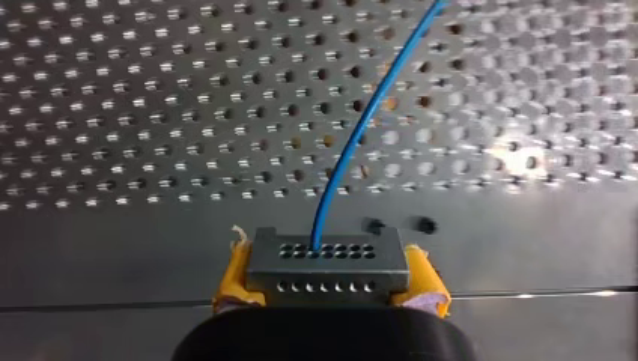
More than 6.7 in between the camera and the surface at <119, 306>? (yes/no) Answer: Yes.
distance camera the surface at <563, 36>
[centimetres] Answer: 26.0 cm.
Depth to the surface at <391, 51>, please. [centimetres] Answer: 26.6 cm.
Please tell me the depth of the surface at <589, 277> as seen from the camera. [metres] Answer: 0.276 m.
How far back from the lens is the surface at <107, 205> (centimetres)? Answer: 28.8 cm.
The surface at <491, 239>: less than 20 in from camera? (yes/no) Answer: Yes.
